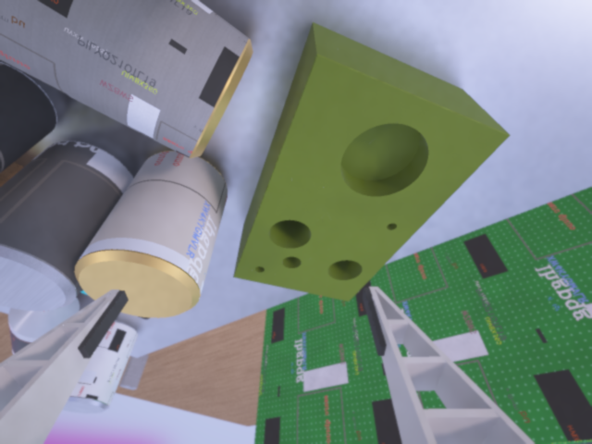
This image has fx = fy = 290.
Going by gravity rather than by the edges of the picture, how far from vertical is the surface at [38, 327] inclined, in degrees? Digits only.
55
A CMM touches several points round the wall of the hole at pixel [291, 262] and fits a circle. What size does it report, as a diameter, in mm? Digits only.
15
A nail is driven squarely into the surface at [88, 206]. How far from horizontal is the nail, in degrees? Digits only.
0
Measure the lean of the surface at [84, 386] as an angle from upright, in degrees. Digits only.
0
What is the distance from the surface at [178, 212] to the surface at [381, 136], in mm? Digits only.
136
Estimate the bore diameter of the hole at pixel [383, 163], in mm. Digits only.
49
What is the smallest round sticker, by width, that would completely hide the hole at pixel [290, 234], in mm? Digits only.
31
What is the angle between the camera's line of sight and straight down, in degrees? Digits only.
45
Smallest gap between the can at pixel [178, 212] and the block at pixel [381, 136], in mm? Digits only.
22
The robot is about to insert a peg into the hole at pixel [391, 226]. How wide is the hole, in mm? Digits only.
7
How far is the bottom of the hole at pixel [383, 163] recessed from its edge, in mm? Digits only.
17
